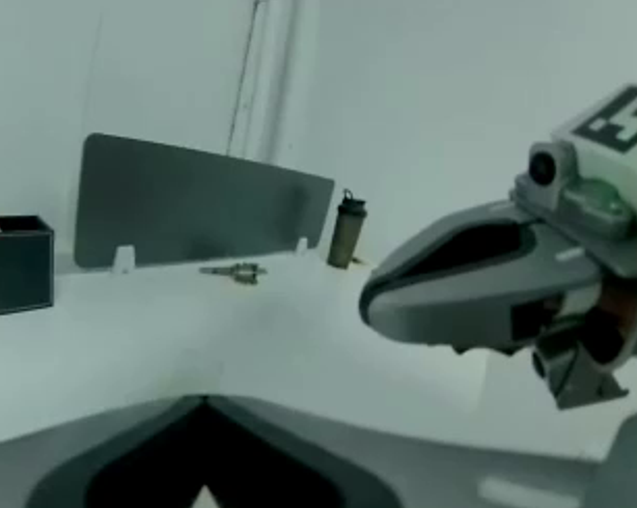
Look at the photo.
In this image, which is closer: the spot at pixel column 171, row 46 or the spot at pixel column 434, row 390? The spot at pixel column 434, row 390
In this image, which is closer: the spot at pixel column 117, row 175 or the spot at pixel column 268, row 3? The spot at pixel column 117, row 175
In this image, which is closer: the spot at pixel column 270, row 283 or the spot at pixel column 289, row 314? The spot at pixel column 289, row 314
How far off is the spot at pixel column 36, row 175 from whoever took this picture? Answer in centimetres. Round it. 46 cm
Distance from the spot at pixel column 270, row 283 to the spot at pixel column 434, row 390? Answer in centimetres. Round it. 38 cm
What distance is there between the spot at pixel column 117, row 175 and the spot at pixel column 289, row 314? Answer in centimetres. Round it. 38 cm
